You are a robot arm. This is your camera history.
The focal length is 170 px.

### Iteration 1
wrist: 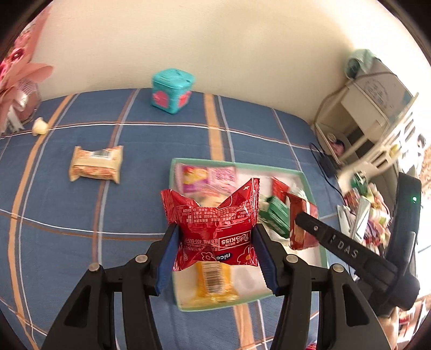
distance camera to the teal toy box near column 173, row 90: 29 centimetres

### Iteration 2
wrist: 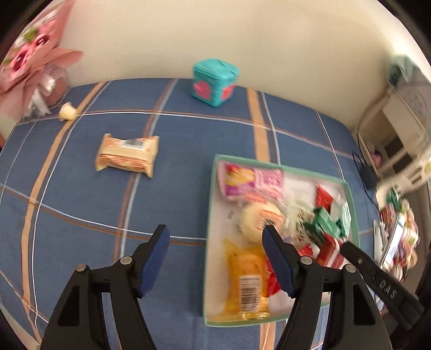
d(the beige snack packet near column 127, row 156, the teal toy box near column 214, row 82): 21 centimetres
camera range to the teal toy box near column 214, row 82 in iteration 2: 27 centimetres
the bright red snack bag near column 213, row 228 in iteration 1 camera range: 10 centimetres

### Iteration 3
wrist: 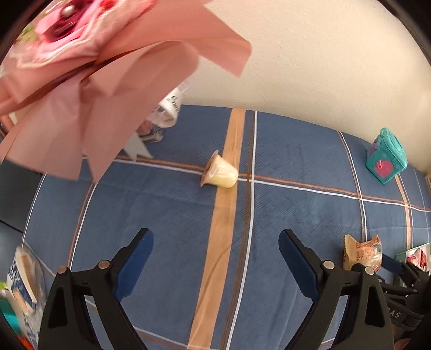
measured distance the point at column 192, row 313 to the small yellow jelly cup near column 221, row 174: 16 centimetres
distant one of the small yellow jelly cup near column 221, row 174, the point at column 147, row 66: The small yellow jelly cup near column 221, row 174
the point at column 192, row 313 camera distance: 14 centimetres

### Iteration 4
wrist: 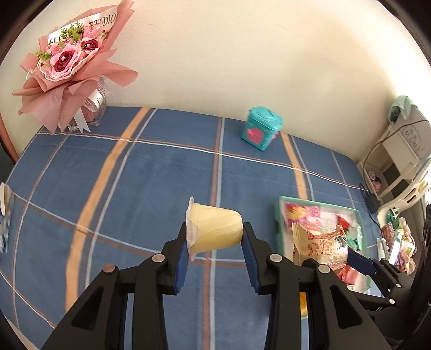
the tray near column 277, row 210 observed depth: 29 centimetres
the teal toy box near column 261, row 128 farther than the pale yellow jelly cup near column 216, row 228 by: 27 centimetres
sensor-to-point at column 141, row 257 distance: 22 centimetres
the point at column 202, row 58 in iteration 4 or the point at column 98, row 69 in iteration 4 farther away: The point at column 202, row 58 in iteration 4
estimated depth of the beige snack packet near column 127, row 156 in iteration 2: 21 centimetres
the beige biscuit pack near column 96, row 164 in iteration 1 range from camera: 21 centimetres
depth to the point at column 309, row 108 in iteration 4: 44 centimetres
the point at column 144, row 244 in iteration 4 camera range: 23 centimetres
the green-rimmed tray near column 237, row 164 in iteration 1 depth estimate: 30 centimetres
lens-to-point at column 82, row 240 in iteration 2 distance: 17 centimetres
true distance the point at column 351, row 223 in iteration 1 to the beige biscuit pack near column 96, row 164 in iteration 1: 60 centimetres
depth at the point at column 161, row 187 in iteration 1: 26 centimetres
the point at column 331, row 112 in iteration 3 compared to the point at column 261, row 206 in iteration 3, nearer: The point at column 261, row 206 in iteration 3
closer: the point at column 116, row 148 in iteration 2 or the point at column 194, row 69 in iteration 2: The point at column 116, row 148 in iteration 2
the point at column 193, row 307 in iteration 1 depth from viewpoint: 17 centimetres
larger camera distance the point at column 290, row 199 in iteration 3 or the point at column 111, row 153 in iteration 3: The point at column 290, row 199 in iteration 3
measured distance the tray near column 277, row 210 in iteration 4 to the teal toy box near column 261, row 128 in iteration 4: 19 centimetres
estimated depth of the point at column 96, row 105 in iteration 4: 25 centimetres
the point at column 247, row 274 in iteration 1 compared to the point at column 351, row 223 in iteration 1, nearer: The point at column 247, row 274 in iteration 1
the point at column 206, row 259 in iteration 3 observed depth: 17 centimetres
